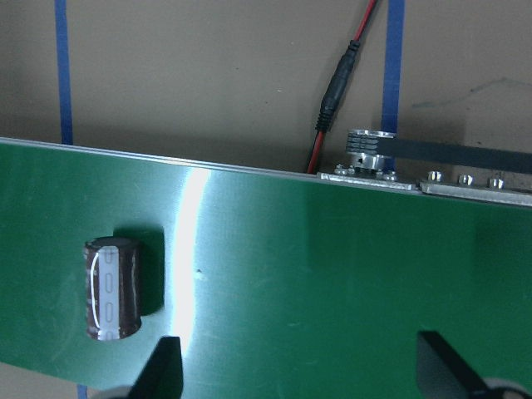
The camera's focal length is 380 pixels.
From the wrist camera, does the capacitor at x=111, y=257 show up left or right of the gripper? left
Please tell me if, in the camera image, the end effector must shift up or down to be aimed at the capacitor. up
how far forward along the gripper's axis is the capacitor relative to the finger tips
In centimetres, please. 5.4
